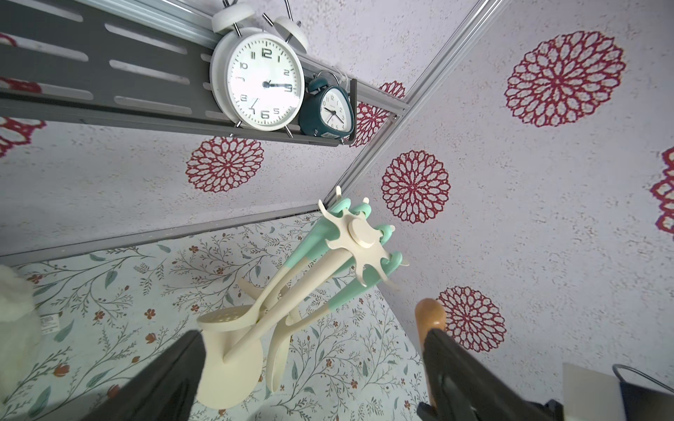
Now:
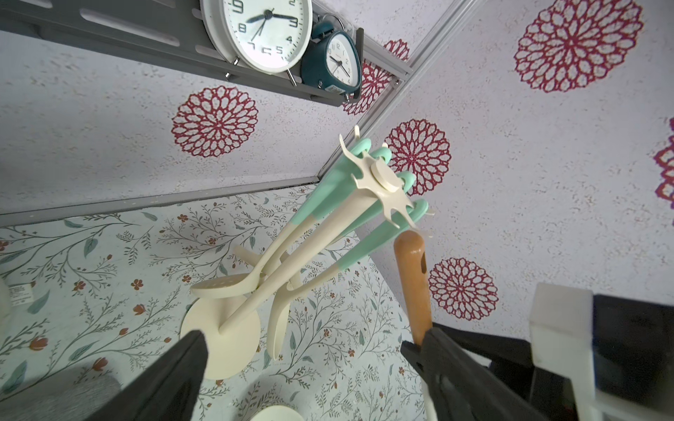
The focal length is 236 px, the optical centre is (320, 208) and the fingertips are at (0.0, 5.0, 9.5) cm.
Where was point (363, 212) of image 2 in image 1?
[345, 259]
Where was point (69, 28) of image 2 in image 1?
[104, 113]
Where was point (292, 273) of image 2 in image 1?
[291, 308]
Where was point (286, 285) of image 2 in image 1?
[285, 319]
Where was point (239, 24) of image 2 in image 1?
[241, 95]
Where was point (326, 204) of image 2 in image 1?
[314, 250]
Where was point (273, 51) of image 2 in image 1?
[271, 113]
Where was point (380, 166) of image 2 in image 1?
[357, 224]
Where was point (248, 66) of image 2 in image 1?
[249, 126]
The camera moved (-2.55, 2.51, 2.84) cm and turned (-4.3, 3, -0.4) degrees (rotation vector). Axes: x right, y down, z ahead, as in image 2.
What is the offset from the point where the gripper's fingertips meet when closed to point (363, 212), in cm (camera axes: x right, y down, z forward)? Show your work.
Match in image 1: (345, 259)
Lens distortion: small
Without the rotation = (345, 259) rotated by (4.3, -3, 0.4) degrees = (332, 241)
Parallax in x = 332 − 363 = -31 px
Pixels from centre = 332 − 320 = 12 px
Depth = (focal length × move right − pixels from centre × move ahead) ÷ parallax = (236 × (-2.55) − 12 × 2.84) ÷ (-31) = (-601.8 − 34.08) ÷ (-31) = -635.88 ÷ (-31) = 20.5 cm
Right of the camera = (x − centre x) × depth ÷ focal length = (363 − 320) × 20.5 ÷ 236 = 3.7 cm
Down from the camera = (y − centre y) × depth ÷ focal length = (212 − 208) × 20.5 ÷ 236 = 0.3 cm
From the fingertips = (right, down, depth) − fingertips = (3.7, 0.3, 20.5) − (0.0, 5.0, 9.5) = (3.7, -4.7, 11.0) cm
Between the fingers? no
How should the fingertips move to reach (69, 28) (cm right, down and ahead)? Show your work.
Match in image 1: (104, 113)
Lens distortion: small
Without the rotation = (104, 113) rotated by (4.3, -3, 0.4) degrees = (72, 84)
Parallax in y = 84 − 28 = 56 px
Pixels from centre = 84 − 208 = -124 px
Depth = (focal length × move down − pixels from centre × move ahead) ÷ parallax = (236 × 2.51 − (-124) × 2.84) ÷ 56 = (592.36 − (-352.16)) ÷ 56 = 944.52 ÷ 56 = 16.9 cm
Right of the camera ≈ -18.1 cm
Down from the camera ≈ -12.2 cm
From the fingertips = (right, down, depth) − fingertips = (-18.1, -12.2, 16.9) − (0.0, 5.0, 9.5) = (-18.1, -17.2, 7.4) cm
Between the fingers? no
